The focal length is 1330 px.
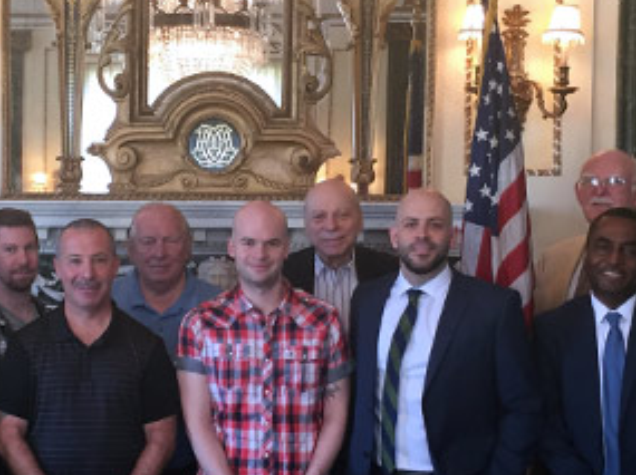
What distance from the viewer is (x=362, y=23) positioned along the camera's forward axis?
5769 mm

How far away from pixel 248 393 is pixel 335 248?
0.79 m

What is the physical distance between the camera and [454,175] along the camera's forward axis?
5783 mm

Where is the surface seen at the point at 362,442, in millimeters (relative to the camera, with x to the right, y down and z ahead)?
(118, 553, 3599)

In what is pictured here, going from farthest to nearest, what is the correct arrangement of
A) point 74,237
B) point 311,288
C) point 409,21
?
point 409,21
point 311,288
point 74,237

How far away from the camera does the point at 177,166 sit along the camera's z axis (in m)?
5.65

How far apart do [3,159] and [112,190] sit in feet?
1.60

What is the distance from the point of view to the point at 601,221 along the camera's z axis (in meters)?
3.68

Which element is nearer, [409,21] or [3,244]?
[3,244]

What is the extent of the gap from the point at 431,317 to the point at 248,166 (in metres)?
2.19

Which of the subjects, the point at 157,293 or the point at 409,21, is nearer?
the point at 157,293

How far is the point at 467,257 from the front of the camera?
177 inches

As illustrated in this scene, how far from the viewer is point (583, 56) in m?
5.83

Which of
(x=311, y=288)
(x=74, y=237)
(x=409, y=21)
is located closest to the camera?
(x=74, y=237)

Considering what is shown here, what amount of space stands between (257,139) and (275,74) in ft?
0.96

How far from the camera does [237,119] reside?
566 centimetres

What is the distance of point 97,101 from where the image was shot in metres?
5.65

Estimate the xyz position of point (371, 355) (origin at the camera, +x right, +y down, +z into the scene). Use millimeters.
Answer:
(142, 321, 3630)

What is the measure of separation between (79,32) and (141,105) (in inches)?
16.3

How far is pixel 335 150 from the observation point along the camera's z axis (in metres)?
5.69

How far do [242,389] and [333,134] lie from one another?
2377 millimetres

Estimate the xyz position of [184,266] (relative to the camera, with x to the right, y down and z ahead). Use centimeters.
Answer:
(-41, 9, 410)
